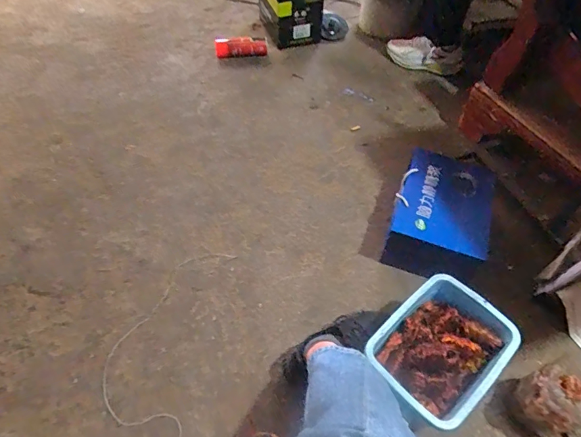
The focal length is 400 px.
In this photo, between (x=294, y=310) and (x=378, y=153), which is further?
(x=378, y=153)

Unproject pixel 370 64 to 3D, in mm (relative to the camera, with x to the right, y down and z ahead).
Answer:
(311, -597, 1566)

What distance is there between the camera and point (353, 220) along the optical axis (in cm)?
113.8

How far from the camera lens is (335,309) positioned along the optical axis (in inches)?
37.79

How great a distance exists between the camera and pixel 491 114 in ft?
4.035

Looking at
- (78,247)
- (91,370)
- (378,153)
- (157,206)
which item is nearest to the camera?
(91,370)

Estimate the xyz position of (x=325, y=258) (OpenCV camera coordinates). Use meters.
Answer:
(0.092, 0.107, 1.071)

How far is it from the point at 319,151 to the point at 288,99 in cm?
28.8

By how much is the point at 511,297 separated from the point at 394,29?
1106 mm

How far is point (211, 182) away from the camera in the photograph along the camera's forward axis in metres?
1.194

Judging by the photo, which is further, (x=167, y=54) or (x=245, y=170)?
(x=167, y=54)

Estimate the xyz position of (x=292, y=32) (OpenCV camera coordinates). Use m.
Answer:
(0.007, -0.760, 1.649)

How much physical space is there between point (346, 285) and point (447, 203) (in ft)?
1.063

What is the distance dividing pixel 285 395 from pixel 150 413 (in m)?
0.278

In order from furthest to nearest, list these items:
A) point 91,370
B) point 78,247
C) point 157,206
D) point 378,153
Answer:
point 378,153 → point 157,206 → point 78,247 → point 91,370

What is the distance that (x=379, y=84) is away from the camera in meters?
1.508

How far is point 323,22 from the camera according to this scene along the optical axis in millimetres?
1747

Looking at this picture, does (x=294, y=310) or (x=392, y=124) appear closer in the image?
(x=294, y=310)

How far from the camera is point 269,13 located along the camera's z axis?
5.893 feet

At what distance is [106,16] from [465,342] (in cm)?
187.9

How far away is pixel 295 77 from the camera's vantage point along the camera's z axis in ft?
5.057

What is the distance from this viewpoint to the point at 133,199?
1.164 m

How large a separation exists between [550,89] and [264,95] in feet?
2.937
